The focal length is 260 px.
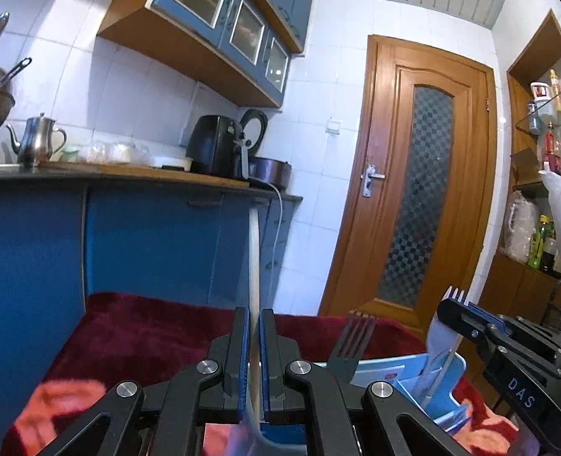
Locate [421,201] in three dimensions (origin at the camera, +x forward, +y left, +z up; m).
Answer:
(1.289, -0.784, 0.155)

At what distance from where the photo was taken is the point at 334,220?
147.2cm

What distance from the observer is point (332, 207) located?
1470 millimetres

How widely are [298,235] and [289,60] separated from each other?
113.0 cm

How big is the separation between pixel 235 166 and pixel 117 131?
1.734 ft

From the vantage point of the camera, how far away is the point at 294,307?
1.584 metres

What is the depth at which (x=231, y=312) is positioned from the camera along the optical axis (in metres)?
0.410

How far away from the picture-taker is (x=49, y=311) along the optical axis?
31.0 centimetres

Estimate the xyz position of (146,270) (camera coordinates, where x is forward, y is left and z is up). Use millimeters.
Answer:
(551, 315, -98)

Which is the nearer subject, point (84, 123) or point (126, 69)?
point (84, 123)

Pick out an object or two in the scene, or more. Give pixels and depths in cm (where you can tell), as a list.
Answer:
- pale chopstick (255,263): 14.1 cm
- red cloth (144,334): 28.3 cm
- blue bin (283,440)
- white plastic fork (442,339): 16.9 cm

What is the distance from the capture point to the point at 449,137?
119.8cm

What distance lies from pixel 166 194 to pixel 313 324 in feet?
1.399

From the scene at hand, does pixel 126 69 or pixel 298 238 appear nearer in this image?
pixel 126 69

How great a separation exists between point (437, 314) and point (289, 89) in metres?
1.629

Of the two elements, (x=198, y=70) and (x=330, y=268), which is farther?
(x=330, y=268)

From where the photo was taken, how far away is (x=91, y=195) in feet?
1.229

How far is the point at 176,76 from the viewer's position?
3.406ft
